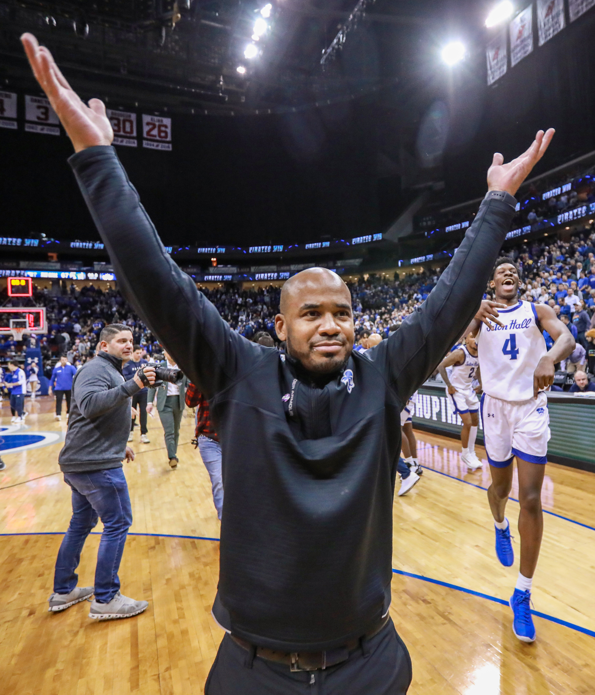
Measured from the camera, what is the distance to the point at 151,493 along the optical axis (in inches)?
244

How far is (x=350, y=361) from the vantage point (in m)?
1.36

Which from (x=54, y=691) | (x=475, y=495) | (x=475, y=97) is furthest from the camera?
(x=475, y=97)

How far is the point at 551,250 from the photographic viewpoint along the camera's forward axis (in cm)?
1669

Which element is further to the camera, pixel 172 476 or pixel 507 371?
pixel 172 476

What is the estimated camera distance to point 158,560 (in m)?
4.09

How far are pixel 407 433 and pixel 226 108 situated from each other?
25.8 metres

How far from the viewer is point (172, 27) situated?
17859mm

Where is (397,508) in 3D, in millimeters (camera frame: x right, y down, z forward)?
(1102, 1775, 5039)

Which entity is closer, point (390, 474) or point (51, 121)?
point (390, 474)

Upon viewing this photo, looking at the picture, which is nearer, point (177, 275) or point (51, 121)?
point (177, 275)

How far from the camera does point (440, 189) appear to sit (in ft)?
88.3

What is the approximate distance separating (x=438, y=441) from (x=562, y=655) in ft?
20.1

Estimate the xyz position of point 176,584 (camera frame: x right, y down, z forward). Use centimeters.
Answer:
(-97, 189, 364)

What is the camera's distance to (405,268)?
30.1 m

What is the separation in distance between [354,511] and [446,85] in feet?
88.0

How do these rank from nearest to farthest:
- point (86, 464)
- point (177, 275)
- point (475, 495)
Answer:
point (177, 275) < point (86, 464) < point (475, 495)

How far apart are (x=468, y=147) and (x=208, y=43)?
1356cm

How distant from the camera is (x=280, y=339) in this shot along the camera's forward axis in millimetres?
1400

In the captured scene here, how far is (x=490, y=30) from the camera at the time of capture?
1958cm

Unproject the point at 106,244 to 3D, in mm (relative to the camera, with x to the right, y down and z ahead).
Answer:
(-448, -241, 1073)

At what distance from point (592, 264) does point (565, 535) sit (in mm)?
10443

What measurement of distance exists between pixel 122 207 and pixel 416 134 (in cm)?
2843
